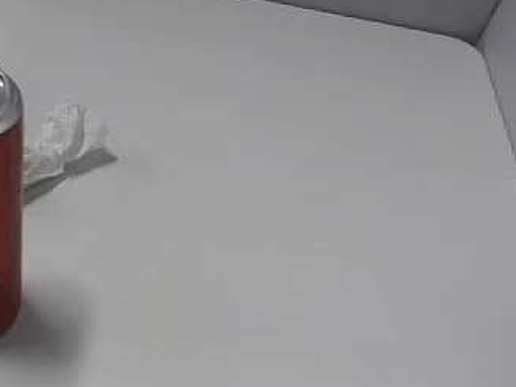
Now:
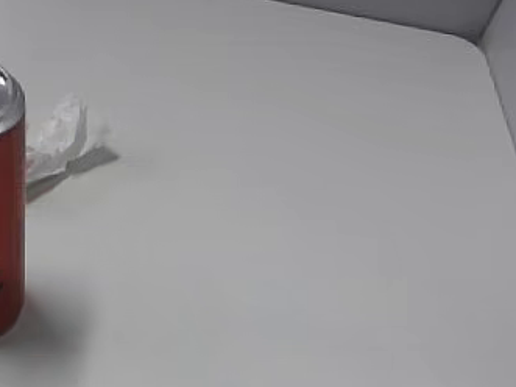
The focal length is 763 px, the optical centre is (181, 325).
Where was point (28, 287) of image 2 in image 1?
[26, 289]
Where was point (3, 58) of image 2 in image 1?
[2, 60]
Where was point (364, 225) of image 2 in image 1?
[362, 227]
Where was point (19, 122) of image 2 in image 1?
[17, 123]
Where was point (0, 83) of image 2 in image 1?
out of view
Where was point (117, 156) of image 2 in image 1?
[115, 158]
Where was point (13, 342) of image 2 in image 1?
[11, 344]
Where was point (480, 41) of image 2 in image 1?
[479, 42]
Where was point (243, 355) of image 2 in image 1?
[241, 357]
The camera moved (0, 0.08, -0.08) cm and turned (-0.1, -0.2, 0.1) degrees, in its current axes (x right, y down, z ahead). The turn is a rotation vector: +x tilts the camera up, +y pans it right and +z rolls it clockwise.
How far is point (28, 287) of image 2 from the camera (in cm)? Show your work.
In image 1: (26, 289)
Lens distortion: small
Without the rotation = (26, 289) rotated by (0.1, 0.2, -0.1) degrees = (29, 288)
Parallax in x = 29 - 28 = 1 px, too small to triangulate
Depth ≈ 42.5 cm
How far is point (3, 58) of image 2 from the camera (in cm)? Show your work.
In image 1: (2, 60)
Lens distortion: small
Without the rotation = (2, 60) rotated by (0.1, 0.2, -0.1) degrees = (4, 59)
Parallax in x = 4 - 3 = 1 px, too small to triangulate
Depth ≈ 55.0 cm
